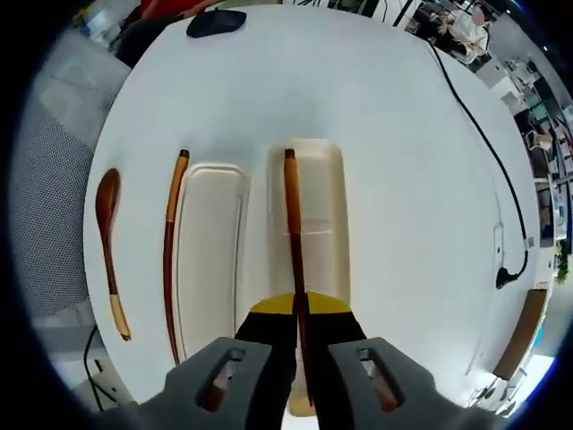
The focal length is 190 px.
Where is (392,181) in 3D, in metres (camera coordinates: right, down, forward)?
(0.089, -0.026, 0.156)

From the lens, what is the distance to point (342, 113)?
0.531 feet

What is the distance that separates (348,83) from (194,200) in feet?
0.640

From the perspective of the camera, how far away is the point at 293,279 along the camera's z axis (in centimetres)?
12.9

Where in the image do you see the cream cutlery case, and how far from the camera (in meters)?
(327,223), 0.136 meters

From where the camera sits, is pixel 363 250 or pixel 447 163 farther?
pixel 447 163

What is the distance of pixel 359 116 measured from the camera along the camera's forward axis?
0.164 metres

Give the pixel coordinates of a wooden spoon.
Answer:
(106, 207)

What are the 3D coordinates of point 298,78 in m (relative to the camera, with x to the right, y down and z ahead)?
(0.003, -0.139, 0.165)

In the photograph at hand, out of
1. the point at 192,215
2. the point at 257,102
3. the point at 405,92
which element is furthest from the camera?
the point at 405,92

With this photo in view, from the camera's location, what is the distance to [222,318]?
0.403 feet

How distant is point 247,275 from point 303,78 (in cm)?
19.6

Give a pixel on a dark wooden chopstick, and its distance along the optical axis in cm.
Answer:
(291, 206), 13.8 cm

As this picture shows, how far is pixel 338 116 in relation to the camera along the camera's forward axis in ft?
0.527

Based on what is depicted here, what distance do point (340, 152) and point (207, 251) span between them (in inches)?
5.10

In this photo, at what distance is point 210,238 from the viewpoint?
132 mm

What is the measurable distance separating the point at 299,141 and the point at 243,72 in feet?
0.365

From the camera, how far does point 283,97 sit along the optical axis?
159 mm

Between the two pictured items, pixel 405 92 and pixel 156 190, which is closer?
pixel 156 190

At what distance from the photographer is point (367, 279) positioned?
14.0 centimetres
